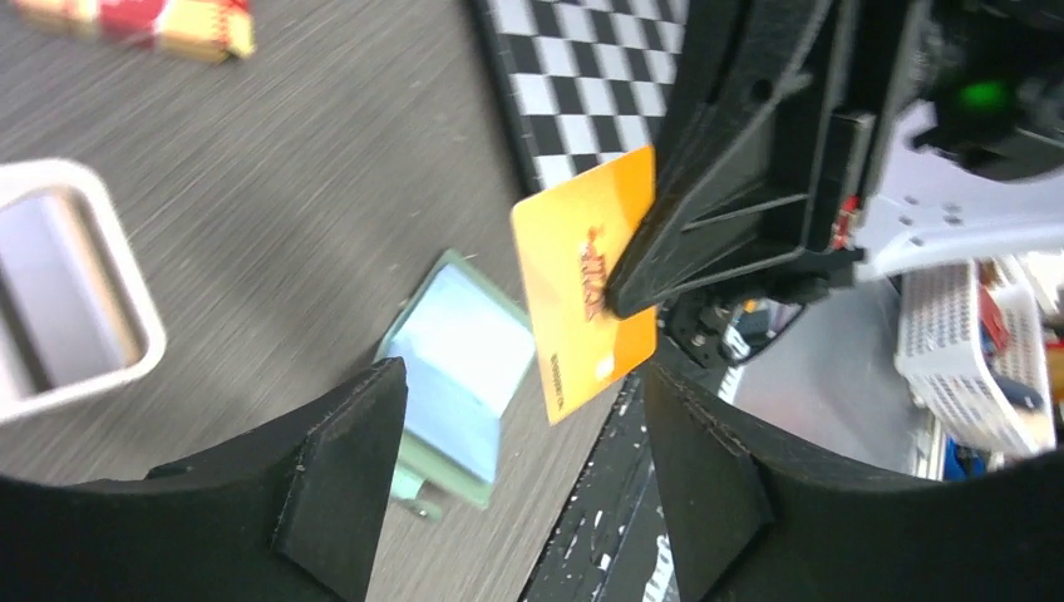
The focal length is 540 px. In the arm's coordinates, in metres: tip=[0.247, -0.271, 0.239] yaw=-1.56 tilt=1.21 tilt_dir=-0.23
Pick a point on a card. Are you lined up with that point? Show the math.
Card: at (577, 220)
Spot straight below the gripper: (324, 415)
Error right in the picture ~ 0.015 m
Error up in the picture ~ 0.045 m
Picture right, in the arm's axes = (cos(yaw), sin(yaw)) = (cos(-1.56), sin(-1.56)) = (0.011, -1.000)
Picture up, in the arm's axes = (-sin(yaw), cos(yaw)) = (1.000, 0.011)
Move = error right * picture right + error up * picture up = 0.015 * (0.011, -1.000) + 0.045 * (1.000, 0.011) = (0.045, -0.015) m
New position = tip + move = (0.247, -0.271) + (0.045, -0.015) = (0.292, -0.286) m
Length of the move = sqrt(0.045**2 + (-0.015)**2) = 0.047 m
Lined up (within 0.02 m)? 0.047 >= 0.02, so no
